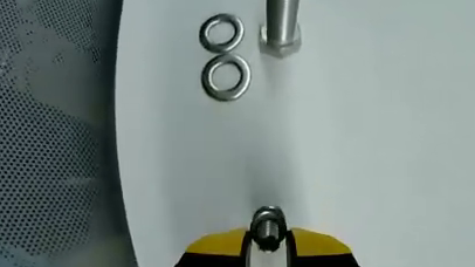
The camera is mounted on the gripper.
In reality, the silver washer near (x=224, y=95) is 1.4 in wide.
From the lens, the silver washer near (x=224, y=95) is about 6.9 in away.
